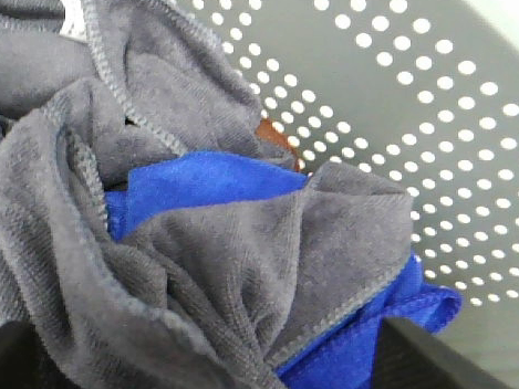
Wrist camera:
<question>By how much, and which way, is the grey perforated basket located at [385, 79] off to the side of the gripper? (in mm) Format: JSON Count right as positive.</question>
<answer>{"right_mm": 70}</answer>
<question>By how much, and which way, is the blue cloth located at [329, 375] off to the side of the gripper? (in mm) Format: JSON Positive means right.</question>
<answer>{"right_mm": 48}</answer>
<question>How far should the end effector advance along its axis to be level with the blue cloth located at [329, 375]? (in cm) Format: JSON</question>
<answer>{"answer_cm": 7.1}</answer>
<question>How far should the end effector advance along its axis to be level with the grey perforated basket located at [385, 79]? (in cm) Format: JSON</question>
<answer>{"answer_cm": 10.9}</answer>
